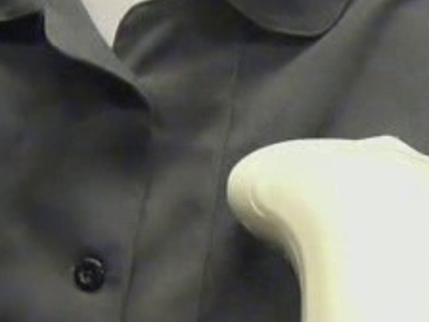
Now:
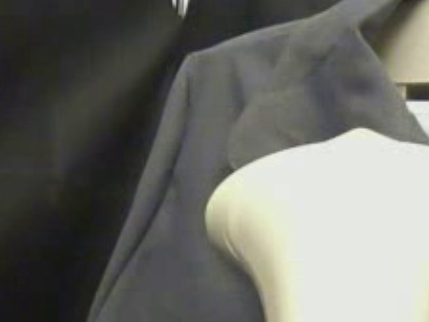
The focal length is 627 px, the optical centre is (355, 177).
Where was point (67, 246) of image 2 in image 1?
out of view
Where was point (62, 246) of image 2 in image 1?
out of view
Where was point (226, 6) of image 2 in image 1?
out of view
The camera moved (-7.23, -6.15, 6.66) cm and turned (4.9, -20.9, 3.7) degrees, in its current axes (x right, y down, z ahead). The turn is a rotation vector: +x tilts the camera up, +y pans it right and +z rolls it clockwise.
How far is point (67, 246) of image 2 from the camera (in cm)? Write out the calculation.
Same point in image 1: out of view, so can't triangulate
Depth: about 85.0 cm
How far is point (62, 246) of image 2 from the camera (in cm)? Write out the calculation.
Same point in image 1: out of view, so can't triangulate
Depth: about 83.7 cm
